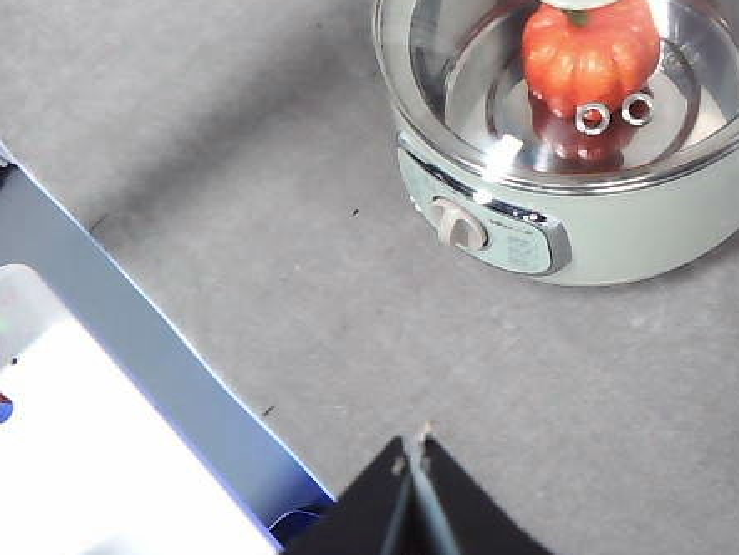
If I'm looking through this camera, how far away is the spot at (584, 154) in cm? 48.7 centimetres
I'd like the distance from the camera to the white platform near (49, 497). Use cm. 52.5 centimetres
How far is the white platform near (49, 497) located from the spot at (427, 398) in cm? 26.8 centimetres
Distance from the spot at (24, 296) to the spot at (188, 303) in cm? 13.8 centimetres
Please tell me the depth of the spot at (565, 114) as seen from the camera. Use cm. 46.8 centimetres
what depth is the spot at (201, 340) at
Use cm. 54.9 centimetres
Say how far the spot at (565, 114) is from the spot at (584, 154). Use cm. 3.3 centimetres
